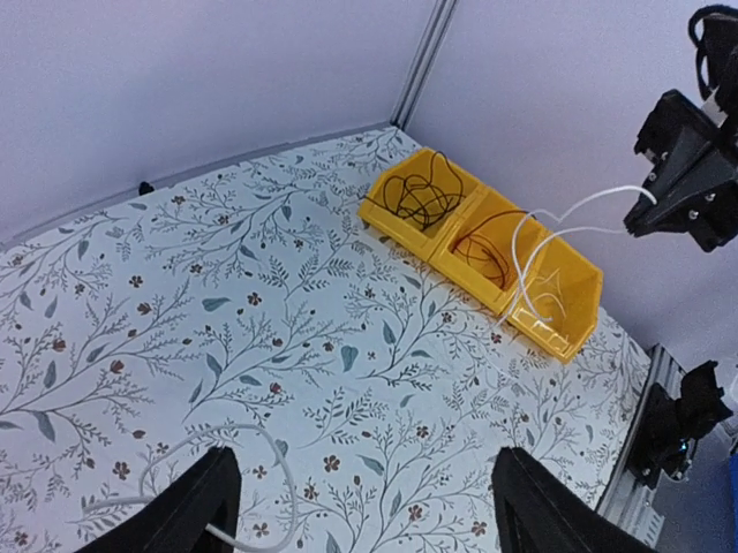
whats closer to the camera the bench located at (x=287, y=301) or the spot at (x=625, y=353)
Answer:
the bench located at (x=287, y=301)
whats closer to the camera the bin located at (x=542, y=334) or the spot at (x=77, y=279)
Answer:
the spot at (x=77, y=279)
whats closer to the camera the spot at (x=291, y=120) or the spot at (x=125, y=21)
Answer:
the spot at (x=125, y=21)
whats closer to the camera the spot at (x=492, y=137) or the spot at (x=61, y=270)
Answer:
the spot at (x=61, y=270)
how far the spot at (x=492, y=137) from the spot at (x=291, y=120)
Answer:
39.0 centimeters
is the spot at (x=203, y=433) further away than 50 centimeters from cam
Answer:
no
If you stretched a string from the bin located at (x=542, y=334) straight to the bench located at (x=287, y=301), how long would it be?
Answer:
33.1 centimeters
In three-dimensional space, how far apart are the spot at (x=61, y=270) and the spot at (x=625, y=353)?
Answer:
84.4 centimeters
